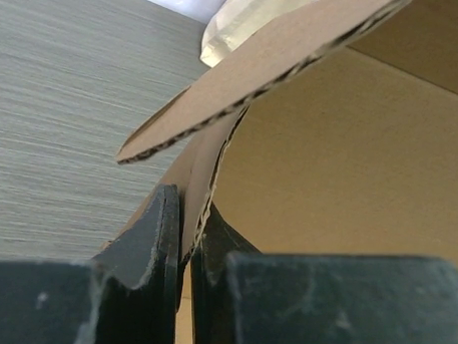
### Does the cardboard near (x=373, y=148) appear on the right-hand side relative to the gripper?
Yes.

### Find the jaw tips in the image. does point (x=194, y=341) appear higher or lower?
Lower.

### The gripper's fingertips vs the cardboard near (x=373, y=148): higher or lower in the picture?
Lower.

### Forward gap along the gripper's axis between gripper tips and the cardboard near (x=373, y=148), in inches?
1.1 in.

